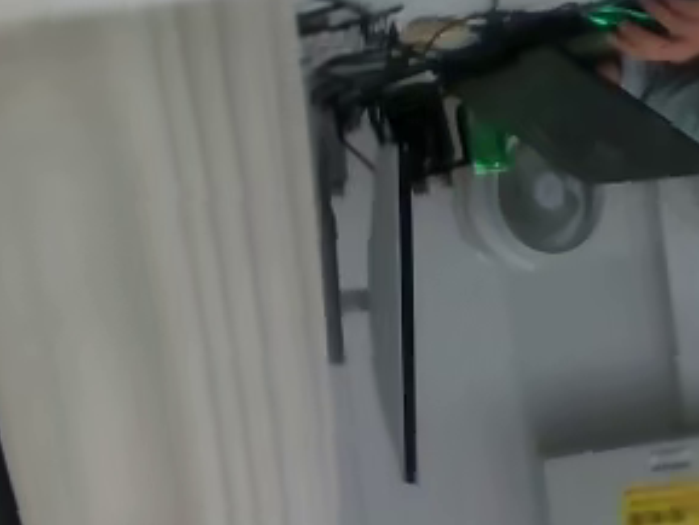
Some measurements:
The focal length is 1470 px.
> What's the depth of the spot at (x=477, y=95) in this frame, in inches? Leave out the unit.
79.9
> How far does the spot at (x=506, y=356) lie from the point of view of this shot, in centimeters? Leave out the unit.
350.2
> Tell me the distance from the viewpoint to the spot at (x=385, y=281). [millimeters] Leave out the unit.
1937
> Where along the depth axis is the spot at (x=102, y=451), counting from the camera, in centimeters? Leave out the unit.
76.7
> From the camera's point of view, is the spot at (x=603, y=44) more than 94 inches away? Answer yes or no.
No
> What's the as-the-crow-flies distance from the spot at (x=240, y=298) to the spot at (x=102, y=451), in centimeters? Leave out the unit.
10.7
